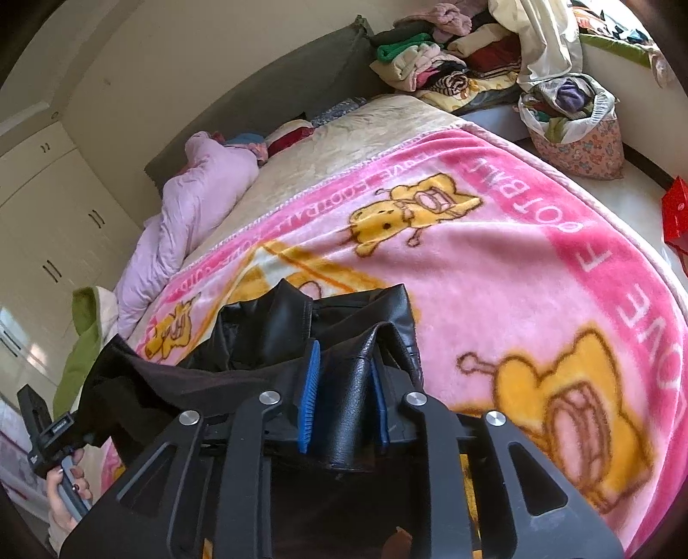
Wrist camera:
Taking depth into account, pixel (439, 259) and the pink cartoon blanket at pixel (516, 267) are 91 mm apart.
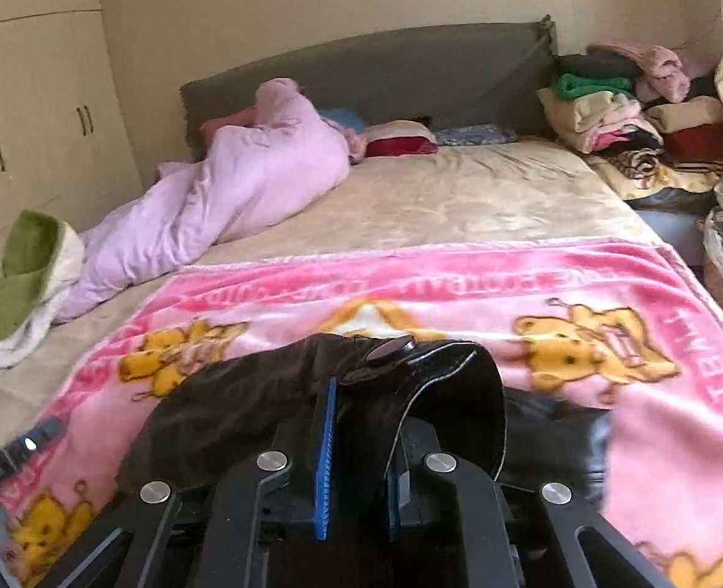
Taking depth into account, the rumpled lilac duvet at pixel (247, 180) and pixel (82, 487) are 798 mm apart.
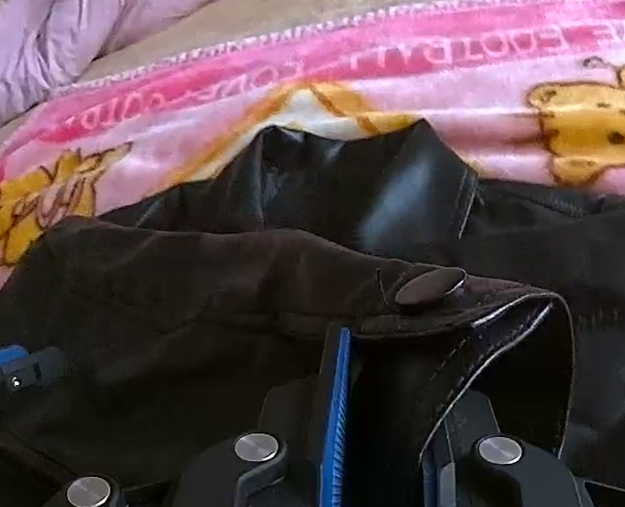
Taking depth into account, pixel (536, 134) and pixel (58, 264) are 356 mm apart.
